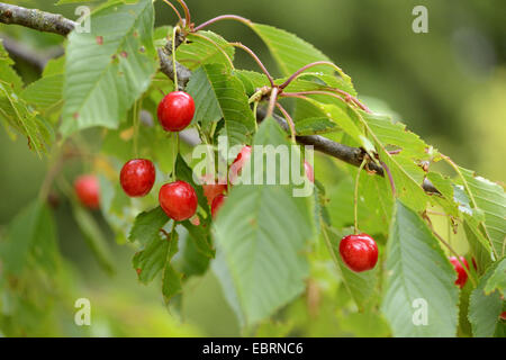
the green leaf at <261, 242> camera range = 0.349 m
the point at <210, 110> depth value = 0.440 m
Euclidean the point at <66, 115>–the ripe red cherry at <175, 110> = 0.065 m
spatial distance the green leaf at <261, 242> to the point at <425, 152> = 0.136 m
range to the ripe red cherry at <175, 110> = 0.412 m
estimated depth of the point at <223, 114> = 0.435 m
